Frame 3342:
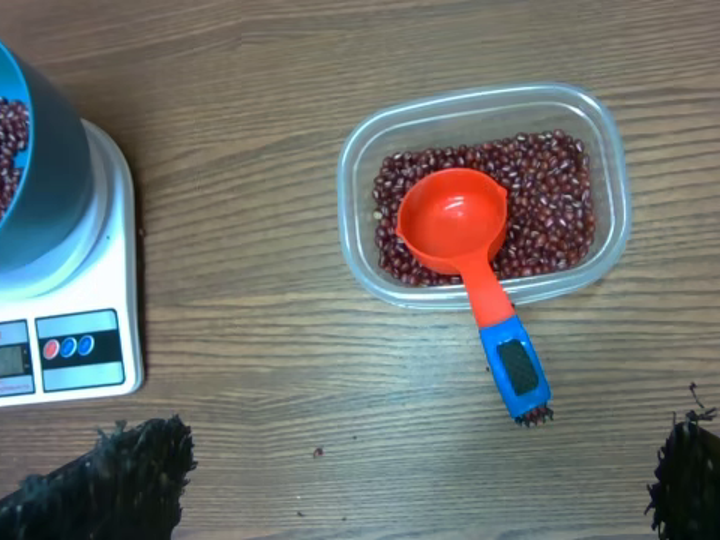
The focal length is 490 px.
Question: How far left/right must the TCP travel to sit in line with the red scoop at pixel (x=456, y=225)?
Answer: 1.5 cm right

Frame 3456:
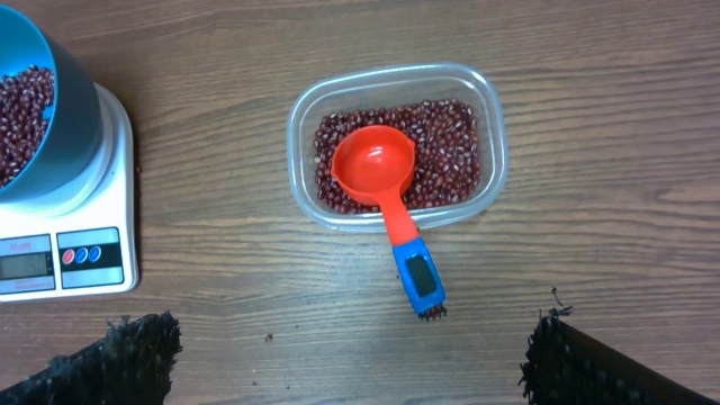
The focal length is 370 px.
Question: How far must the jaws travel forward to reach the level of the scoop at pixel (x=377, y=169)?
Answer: about 21.3 cm

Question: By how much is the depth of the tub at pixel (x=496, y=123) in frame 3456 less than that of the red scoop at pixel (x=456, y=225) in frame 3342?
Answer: 4.4 cm

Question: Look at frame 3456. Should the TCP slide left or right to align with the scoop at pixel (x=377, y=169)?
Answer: right

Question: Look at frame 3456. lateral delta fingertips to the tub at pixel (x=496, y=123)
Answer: 9.8 cm right

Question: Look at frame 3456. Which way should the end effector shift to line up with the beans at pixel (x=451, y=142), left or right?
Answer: right

